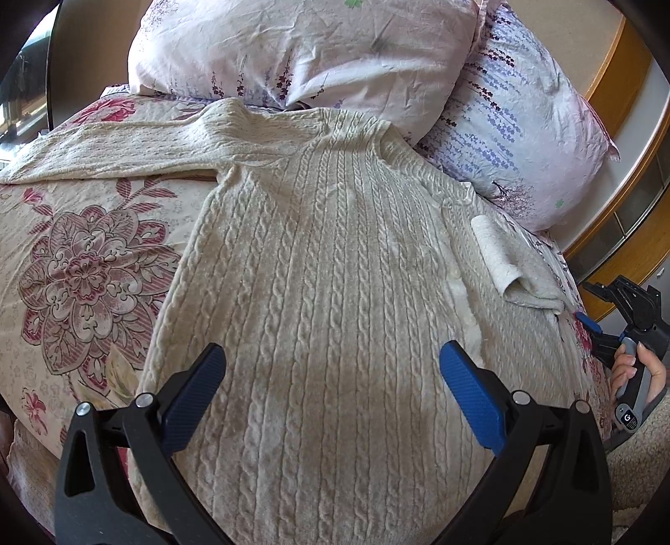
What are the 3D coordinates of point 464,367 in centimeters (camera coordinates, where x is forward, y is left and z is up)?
(8.3, -4.8, -3.5)

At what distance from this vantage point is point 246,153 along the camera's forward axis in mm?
210

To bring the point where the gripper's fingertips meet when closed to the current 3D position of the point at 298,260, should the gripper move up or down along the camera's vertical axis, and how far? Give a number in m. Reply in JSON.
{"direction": "up", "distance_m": 0.043}

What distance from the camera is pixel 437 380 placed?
0.15m

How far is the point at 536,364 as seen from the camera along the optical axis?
19.6cm

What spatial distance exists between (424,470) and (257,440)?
95 mm

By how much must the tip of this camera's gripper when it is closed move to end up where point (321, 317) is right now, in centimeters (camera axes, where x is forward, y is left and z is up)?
(1.8, 0.7, 1.0)

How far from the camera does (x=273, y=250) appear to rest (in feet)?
0.53

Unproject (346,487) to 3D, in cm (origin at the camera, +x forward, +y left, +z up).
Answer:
(9.5, -0.6, -10.5)

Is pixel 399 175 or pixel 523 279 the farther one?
pixel 399 175

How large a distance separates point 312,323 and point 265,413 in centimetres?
5.7

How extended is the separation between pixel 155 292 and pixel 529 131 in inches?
21.07

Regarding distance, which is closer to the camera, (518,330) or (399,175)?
(518,330)

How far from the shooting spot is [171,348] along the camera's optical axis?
10.3 centimetres

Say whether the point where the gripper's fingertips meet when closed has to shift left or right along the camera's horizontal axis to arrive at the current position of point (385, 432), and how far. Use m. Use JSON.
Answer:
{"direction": "right", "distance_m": 0.028}

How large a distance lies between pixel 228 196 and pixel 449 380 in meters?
0.17

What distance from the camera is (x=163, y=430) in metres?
0.05

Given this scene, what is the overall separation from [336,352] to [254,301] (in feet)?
0.18

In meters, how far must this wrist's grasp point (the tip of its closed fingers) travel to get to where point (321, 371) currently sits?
0.02

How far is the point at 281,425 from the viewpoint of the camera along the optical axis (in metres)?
0.11

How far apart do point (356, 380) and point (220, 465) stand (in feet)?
0.28

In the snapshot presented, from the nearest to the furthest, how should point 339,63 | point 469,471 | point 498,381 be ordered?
1. point 498,381
2. point 469,471
3. point 339,63

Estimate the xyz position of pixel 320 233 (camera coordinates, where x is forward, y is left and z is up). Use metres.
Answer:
(0.188, 0.010, 0.030)

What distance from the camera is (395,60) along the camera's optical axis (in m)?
0.25

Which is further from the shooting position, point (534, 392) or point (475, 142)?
point (475, 142)

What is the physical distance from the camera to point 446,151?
1.205 feet

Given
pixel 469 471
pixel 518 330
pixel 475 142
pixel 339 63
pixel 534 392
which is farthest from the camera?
pixel 475 142
